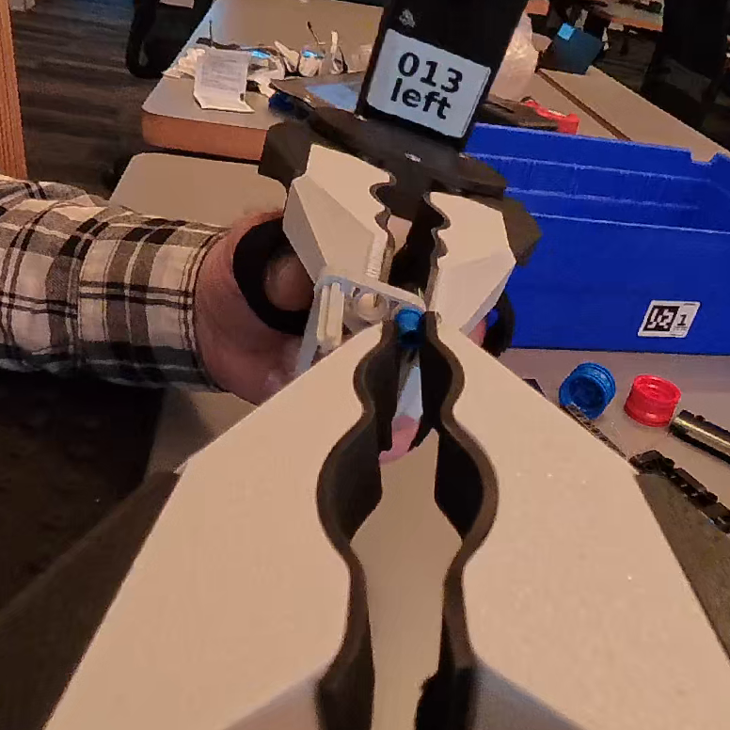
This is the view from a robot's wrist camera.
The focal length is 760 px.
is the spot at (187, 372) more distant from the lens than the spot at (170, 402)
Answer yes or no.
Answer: no
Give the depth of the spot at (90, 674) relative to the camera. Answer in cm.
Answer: 7
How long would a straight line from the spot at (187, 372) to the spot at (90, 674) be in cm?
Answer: 30
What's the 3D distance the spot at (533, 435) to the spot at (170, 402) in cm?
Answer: 35
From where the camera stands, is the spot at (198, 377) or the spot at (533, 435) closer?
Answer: spot at (533, 435)
